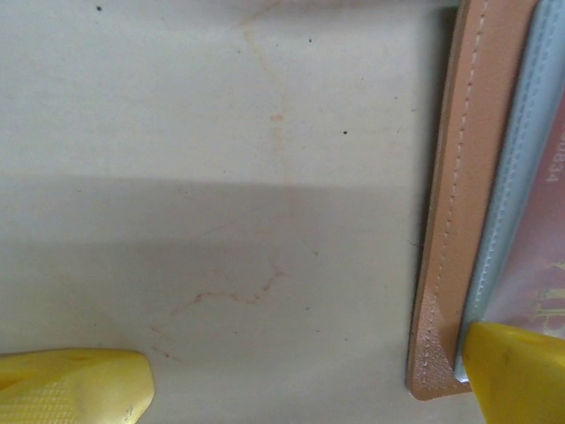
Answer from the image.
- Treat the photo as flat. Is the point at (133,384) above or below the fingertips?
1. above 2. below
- 2
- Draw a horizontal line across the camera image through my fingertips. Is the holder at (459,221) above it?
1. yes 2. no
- 1
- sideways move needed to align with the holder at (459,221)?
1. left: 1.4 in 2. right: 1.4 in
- 2
